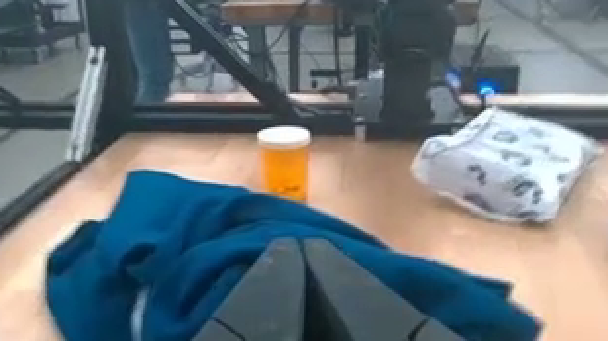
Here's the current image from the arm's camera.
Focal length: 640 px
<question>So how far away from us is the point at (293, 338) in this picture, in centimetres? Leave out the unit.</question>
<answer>6.9</answer>
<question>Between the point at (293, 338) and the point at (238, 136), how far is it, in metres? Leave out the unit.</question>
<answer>0.703</answer>
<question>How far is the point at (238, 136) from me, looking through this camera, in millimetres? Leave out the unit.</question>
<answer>765</answer>
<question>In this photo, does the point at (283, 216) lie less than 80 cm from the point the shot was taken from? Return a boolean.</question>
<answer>true</answer>
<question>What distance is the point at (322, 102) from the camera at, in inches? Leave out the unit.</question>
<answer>32.3</answer>
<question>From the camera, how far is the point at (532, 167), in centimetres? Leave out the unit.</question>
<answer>55.4</answer>
